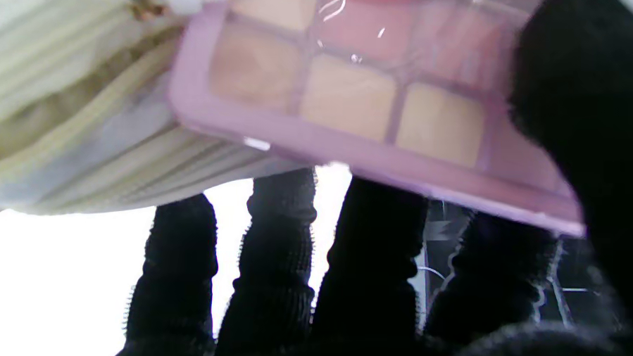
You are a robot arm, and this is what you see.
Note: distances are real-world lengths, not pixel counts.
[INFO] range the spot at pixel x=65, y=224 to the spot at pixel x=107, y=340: 0.147 meters.
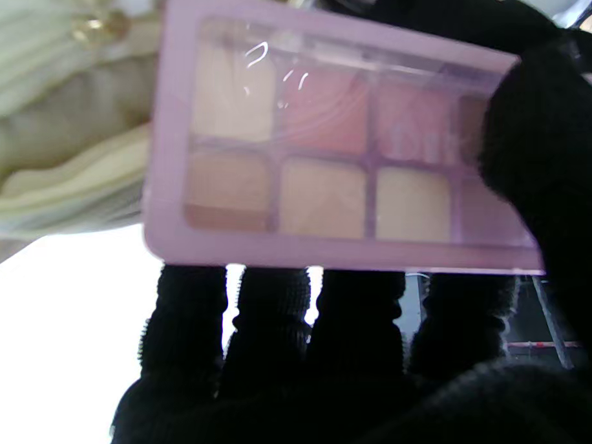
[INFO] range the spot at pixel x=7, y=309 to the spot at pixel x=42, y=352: 0.059 meters.
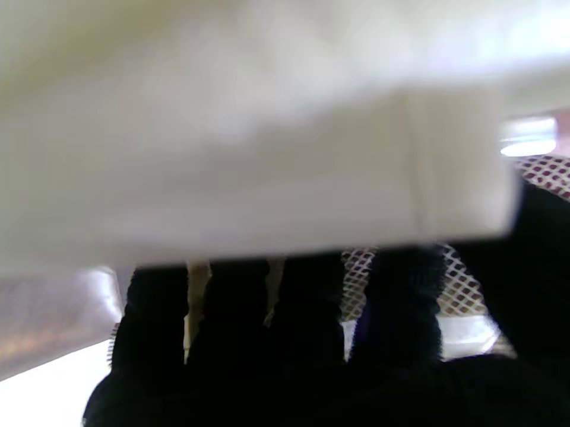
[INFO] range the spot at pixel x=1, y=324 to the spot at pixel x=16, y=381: 0.064 meters.
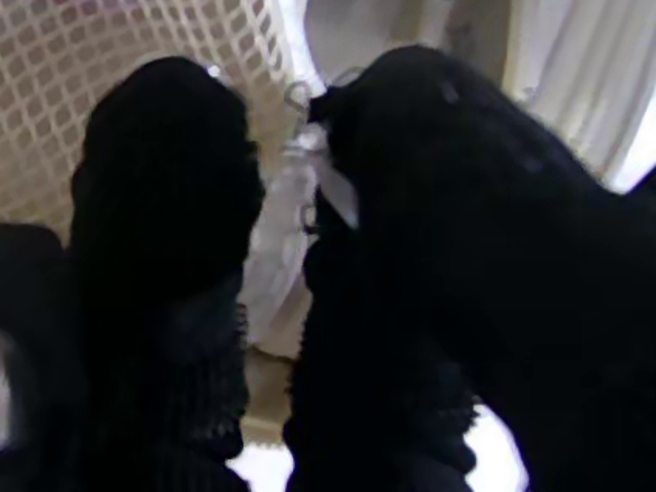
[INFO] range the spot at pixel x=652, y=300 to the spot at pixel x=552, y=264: 0.008 meters.
